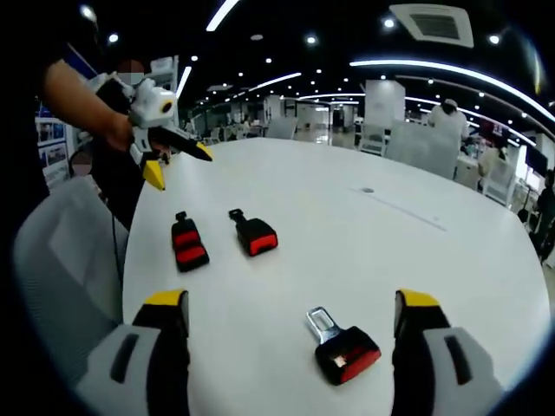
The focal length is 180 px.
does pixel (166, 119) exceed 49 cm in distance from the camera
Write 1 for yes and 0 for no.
0
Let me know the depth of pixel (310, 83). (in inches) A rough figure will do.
204 in, roughly.
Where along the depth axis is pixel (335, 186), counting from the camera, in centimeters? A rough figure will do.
Approximately 51 cm.
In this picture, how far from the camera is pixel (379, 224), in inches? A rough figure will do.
I'd say 13 in.
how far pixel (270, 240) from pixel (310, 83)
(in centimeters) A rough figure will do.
Around 675 cm.
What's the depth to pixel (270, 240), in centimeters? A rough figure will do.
27 cm from the camera.
